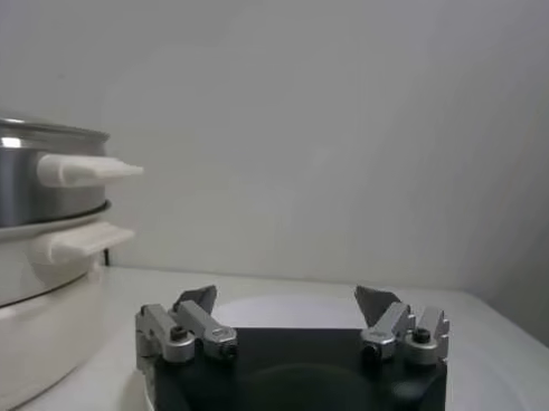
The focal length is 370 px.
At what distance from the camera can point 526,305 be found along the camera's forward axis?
65.0cm

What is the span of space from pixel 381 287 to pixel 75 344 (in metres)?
0.485

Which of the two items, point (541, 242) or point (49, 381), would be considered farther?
point (541, 242)

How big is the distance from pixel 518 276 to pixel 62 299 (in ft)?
2.285

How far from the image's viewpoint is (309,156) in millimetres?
618

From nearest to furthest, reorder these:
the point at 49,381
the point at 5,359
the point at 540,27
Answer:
the point at 5,359 → the point at 49,381 → the point at 540,27

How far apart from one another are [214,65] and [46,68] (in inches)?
11.32

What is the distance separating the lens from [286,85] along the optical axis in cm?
60.2

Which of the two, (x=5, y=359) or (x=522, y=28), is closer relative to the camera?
(x=5, y=359)

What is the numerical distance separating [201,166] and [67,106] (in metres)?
0.252

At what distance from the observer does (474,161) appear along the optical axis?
61.4cm

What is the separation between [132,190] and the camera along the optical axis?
0.632 m

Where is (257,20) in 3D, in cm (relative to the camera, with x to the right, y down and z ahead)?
(-2.7, -29.9, 59.1)

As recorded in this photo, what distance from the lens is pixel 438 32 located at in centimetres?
58.5

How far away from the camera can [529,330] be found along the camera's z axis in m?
0.658

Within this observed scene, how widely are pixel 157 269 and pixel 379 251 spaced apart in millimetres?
394

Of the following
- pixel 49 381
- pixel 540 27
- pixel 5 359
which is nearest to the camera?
pixel 5 359

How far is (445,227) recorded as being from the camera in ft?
2.074

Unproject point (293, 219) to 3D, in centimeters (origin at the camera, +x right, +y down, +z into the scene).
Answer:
(3.2, 2.4, 63.4)

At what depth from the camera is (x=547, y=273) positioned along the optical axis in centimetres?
64.1

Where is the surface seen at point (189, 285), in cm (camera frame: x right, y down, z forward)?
(-13.6, 12.8, 58.3)

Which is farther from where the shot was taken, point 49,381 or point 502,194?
point 502,194

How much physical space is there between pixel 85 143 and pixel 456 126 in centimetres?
55.4
